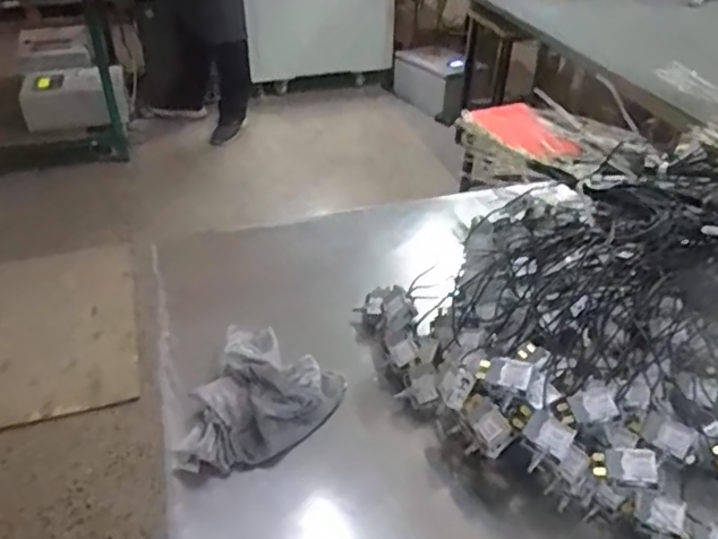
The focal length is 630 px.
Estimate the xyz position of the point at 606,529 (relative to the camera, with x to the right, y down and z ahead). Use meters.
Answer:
(0.251, 0.263, 0.641)

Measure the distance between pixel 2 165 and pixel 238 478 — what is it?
7.715ft

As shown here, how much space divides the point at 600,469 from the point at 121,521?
116.5 centimetres

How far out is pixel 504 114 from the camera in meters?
1.967

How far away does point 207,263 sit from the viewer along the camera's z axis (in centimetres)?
105.9

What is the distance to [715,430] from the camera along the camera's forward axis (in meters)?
0.670

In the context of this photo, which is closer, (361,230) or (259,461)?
(259,461)

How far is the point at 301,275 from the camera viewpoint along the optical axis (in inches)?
43.36

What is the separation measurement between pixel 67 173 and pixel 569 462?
8.428 ft

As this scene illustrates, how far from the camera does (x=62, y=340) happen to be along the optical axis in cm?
181.8

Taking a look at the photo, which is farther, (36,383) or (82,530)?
(36,383)

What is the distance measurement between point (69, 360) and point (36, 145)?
1.210m

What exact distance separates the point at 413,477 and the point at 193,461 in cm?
24.5

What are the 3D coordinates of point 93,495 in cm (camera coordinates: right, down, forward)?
(-61.4, 52.2, 146.3)

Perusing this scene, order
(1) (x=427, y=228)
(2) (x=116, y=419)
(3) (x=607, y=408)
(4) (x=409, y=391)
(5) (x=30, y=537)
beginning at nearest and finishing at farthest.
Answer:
(3) (x=607, y=408)
(4) (x=409, y=391)
(1) (x=427, y=228)
(5) (x=30, y=537)
(2) (x=116, y=419)

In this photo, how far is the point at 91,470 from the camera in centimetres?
150.7

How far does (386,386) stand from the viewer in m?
0.786

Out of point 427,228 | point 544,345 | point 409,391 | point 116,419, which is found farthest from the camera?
point 116,419

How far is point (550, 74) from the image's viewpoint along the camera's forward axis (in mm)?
2705

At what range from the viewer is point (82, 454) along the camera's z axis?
1.530 m

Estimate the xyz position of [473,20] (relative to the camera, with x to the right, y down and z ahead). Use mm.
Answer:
(490, -1059, 2696)

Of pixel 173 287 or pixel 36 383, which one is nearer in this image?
pixel 173 287

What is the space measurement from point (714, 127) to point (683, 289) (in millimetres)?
727
